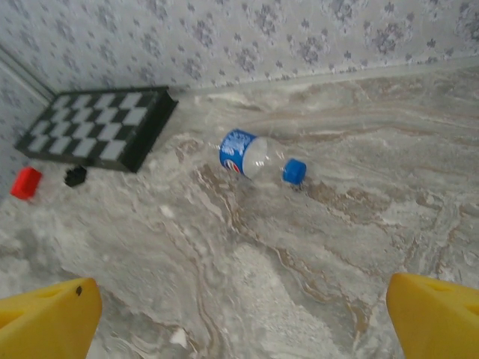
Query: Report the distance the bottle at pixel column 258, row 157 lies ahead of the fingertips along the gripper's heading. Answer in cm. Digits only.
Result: 28.4
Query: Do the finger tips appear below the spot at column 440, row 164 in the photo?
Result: Yes
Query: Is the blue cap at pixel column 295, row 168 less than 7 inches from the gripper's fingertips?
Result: No
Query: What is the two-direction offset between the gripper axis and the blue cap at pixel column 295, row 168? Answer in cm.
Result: 6.7 to the right and 6.9 down
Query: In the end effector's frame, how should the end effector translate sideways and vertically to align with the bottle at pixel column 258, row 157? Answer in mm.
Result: 23 to the right and 63 down
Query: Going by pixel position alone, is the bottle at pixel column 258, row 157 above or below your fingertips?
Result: Above
